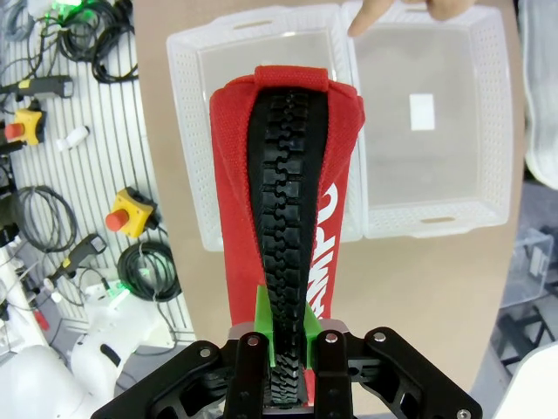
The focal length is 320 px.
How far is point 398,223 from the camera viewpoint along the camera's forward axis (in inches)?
15.73

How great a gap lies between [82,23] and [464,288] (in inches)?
35.73

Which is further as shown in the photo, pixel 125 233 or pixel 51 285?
pixel 51 285

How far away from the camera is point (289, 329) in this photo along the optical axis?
11.4 centimetres

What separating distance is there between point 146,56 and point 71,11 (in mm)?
302

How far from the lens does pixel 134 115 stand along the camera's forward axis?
578mm

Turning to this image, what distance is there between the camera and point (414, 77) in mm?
382

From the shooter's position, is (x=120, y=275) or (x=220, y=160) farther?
(x=120, y=275)

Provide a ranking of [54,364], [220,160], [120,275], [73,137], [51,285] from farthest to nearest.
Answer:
1. [51,285]
2. [120,275]
3. [73,137]
4. [54,364]
5. [220,160]

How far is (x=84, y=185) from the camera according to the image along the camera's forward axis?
2.096 feet

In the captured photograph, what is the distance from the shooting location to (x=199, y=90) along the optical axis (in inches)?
16.29

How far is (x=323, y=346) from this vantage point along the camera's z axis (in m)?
0.10

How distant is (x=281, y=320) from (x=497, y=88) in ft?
1.35

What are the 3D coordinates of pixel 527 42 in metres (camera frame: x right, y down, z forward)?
(0.390, -0.270, 0.332)

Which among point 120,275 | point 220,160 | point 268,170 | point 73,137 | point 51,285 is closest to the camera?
point 268,170

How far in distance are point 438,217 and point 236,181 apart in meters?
0.37

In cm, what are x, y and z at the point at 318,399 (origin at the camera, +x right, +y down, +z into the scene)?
(1.0, 5.0, 7.5)

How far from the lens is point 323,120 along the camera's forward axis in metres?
0.11

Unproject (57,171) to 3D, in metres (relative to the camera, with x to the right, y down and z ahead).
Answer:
(-0.545, -0.103, 0.634)

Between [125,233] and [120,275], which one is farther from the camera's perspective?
[120,275]

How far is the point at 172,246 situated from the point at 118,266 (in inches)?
10.06

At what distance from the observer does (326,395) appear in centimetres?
7.6

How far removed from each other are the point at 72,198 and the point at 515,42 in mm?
946
